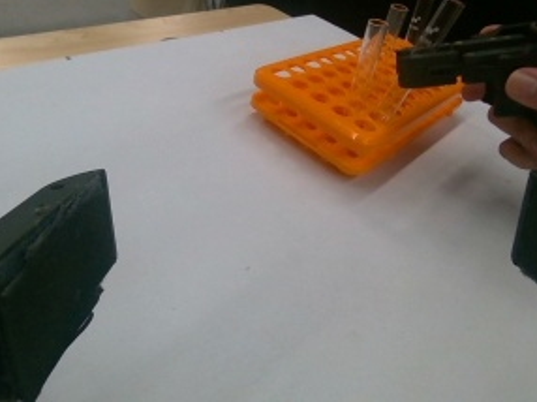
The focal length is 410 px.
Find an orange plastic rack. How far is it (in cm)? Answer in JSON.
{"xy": [344, 121], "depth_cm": 31.3}
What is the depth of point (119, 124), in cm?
33.0
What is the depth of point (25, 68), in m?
0.362
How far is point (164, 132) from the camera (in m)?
0.336
